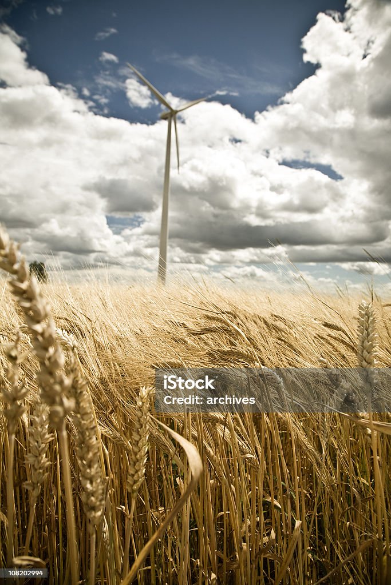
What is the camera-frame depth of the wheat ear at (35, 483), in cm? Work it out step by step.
Edges: (38, 394), (27, 552)
Actual span across the view: about 12.0 cm
Span in pixels = sqrt((38 - 27)^2 + (552 - 394)^2) = 158 px
Focal length: about 390 px
Distance = focal length * actual span / span in pixels = 390 * 12.0 / 158 = 29.6 cm
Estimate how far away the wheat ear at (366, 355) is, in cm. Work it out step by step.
Edges: (368, 302), (368, 398)
Actual span across the view: about 10.4 cm
Span in pixels = 398 - 302 = 96 px
Distance = focal length * actual span / span in pixels = 390 * 10.4 / 96 = 42.2 cm
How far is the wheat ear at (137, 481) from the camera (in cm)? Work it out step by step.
Edges: (146, 387), (126, 574)
Actual span across the view: about 15.2 cm
Span in pixels = sqrt((146 - 126)^2 + (574 - 387)^2) = 188 px
Distance = focal length * actual span / span in pixels = 390 * 15.2 / 188 = 31.5 cm
